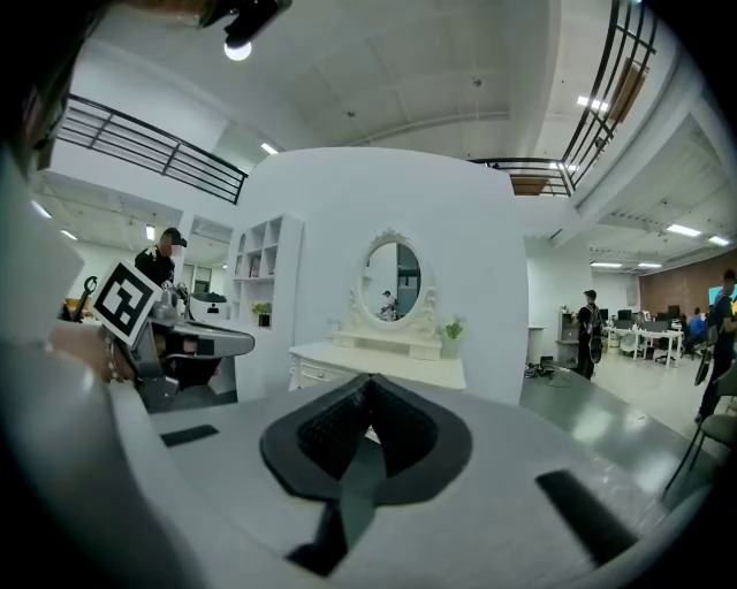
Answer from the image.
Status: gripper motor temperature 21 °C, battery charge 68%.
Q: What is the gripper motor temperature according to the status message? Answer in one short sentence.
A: The gripper motor temperature is 21 °C.
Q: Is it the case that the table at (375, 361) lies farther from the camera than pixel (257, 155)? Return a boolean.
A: False
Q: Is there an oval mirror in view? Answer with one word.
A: Yes
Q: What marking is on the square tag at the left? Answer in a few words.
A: A black and white blocky pattern
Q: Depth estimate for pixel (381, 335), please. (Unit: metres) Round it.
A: 1.1 m
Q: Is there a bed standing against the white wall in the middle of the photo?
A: No, there is no bed against that wall.
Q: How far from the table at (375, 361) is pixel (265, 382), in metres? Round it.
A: 1.1 m
